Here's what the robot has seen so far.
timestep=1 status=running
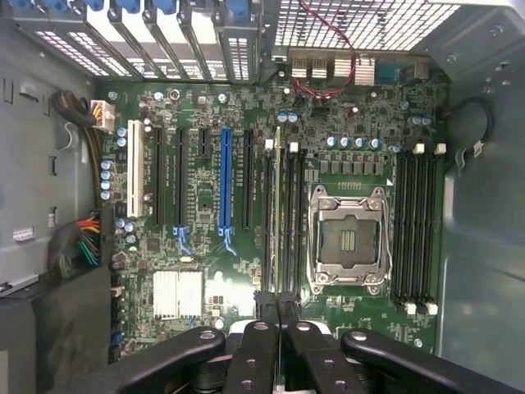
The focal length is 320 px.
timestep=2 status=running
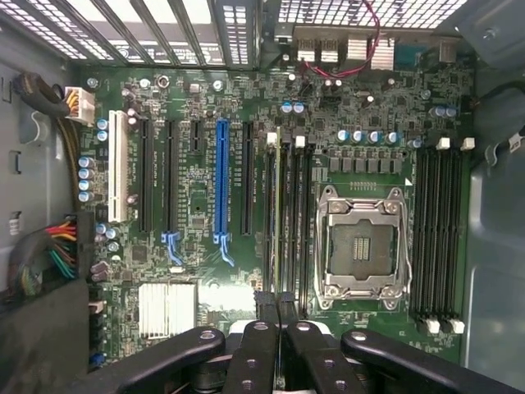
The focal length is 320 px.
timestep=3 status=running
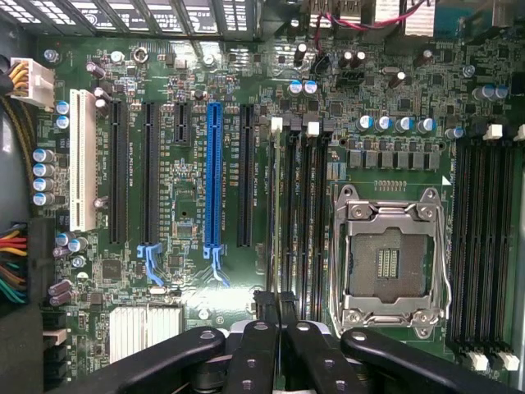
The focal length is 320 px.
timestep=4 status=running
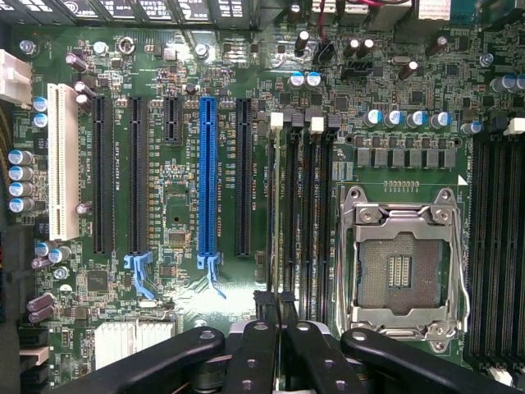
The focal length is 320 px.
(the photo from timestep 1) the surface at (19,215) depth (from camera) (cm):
20.6
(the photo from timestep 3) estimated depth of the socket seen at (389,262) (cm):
21.5
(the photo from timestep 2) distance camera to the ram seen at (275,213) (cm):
25.9
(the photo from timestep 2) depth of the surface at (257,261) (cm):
26.9
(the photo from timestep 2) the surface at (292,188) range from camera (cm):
26.6
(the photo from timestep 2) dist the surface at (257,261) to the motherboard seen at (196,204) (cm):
6.9
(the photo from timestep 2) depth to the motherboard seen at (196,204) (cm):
26.6
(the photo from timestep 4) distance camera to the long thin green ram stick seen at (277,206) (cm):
19.0
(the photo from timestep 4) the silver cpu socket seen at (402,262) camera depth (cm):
19.6
